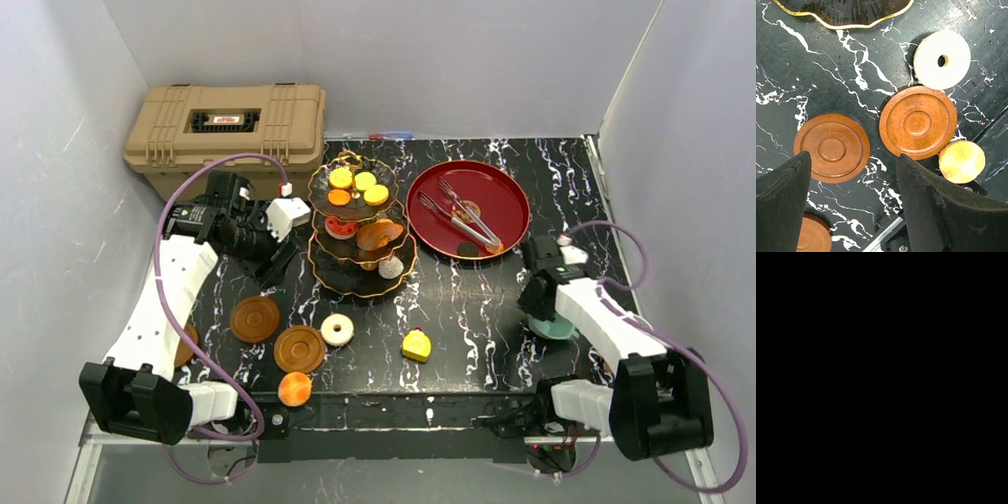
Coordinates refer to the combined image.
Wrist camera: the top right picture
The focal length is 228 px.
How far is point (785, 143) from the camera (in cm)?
33.4
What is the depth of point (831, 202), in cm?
37.2
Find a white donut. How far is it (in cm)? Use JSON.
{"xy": [941, 59], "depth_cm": 28.5}
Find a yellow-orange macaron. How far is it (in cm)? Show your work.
Pixel: (961, 161)
Edges: (946, 145), (976, 177)
Size in the image = √((976 − 946)² + (177 − 145)²) = 44 px
Actual size ≈ 6.2 cm
Depth = focal length × actual size ÷ size in the image = 228 × 6.2 ÷ 44 = 32.1 cm
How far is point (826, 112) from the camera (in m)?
0.316
